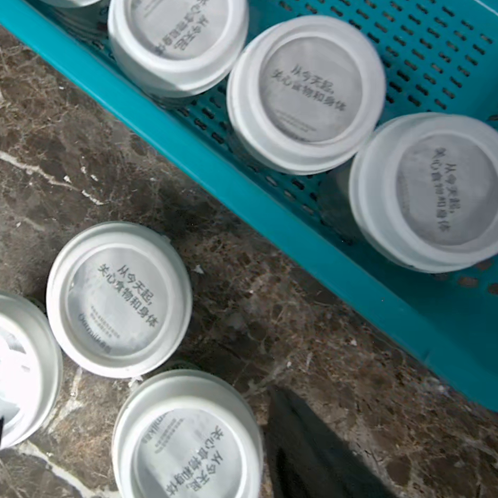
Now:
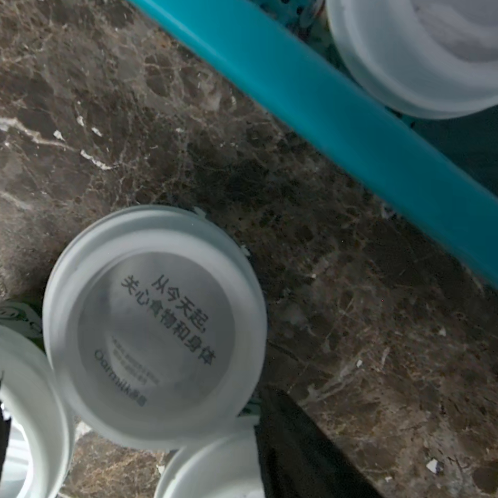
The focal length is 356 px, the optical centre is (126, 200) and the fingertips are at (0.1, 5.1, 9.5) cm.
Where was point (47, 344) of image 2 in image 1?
[48, 304]
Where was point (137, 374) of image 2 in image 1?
[105, 330]
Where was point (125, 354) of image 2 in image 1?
[98, 316]
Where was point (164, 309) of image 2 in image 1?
[124, 288]
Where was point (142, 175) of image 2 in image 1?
[125, 210]
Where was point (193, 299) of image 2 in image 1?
[144, 282]
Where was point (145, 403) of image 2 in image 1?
[110, 350]
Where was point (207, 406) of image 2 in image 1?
[149, 353]
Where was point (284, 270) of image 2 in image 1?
[229, 285]
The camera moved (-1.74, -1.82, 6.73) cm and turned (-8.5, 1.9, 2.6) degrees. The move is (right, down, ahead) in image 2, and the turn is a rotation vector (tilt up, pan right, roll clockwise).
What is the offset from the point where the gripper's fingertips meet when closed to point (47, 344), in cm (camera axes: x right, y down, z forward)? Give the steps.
Same point in image 1: (48, 304)
Lens distortion: small
Corrected for the turn = (48, 304) rotated by (8.5, -1.9, -2.6) degrees = (42, 253)
Parallax in y = 253 − 344 = -91 px
Pixels from centre = 253 − 200 = 53 px
Depth = (focal length × move down − pixels from centre × move ahead) ÷ parallax = (356 × (-1.82) − 53 × 6.73) ÷ (-91) = (-647.92 − 356.69) ÷ (-91) = -1004.61 ÷ (-91) = 11.0 cm
Right of the camera ≈ -2.4 cm
Down from the camera ≈ 4.2 cm
Offset = (right, down, depth) − fingertips = (-2.4, 4.2, 11.0) − (0.1, 5.1, 9.5) = (-2.5, -0.9, 1.5) cm
Between the fingers? no
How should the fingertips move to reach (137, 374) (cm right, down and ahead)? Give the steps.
Same point in image 1: (105, 330)
Lens distortion: small
Corrected for the turn = (105, 330) rotated by (8.5, -1.9, -2.6) degrees = (99, 274)
Parallax in y = 274 − 374 = -100 px
Pixels from centre = 274 − 200 = 74 px
Depth = (focal length × move down − pixels from centre × move ahead) ÷ parallax = (356 × (-1.82) − 74 × 6.73) ÷ (-100) = (-647.92 − 498.02) ÷ (-100) = -1145.94 ÷ (-100) = 11.5 cm
Right of the camera ≈ 0.4 cm
Down from the camera ≈ 5.3 cm
Offset = (right, down, depth) − fingertips = (0.4, 5.3, 11.5) − (0.1, 5.1, 9.5) = (0.3, 0.2, 2.0) cm
Between the fingers? no
